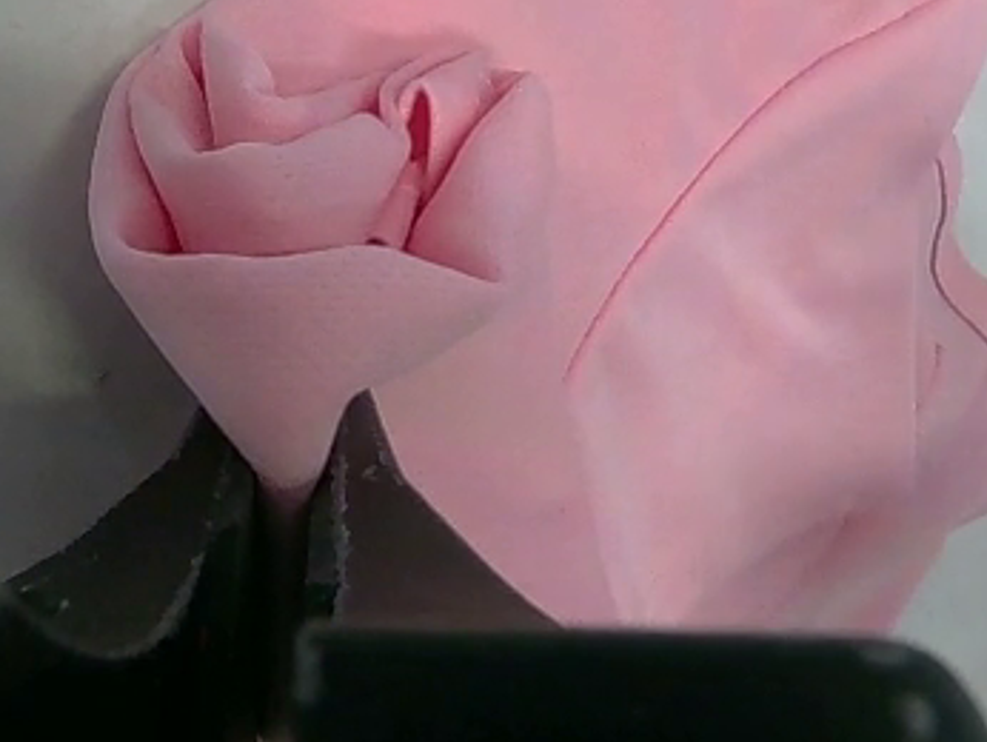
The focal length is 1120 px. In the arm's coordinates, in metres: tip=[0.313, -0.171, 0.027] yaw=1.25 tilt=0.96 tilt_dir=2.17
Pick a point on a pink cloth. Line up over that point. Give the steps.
Pink cloth: at (668, 321)
Where the gripper would land: (233, 376)
Gap right in the picture ≈ 0.091 m
Gap up in the picture ≈ -0.002 m
Picture right, in the arm's axes = (cos(yaw), sin(yaw)) = (cos(1.25), sin(1.25)) = (0.315, 0.949)
Picture up, in the arm's axes = (-sin(yaw), cos(yaw)) = (-0.949, 0.315)
Move = gap right · picture right + gap up · picture up = 0.091 · (0.315, 0.949) + (-0.002) · (-0.949, 0.315) = (0.031, 0.086) m
Goal = tip + move = (0.313, -0.171) + (0.031, 0.086) = (0.344, -0.085) m
Length of the move = √(0.031² + 0.086²) = 0.091 m
Already lined up (within 0.02 m)? 0.091 ≥ 0.02, so no
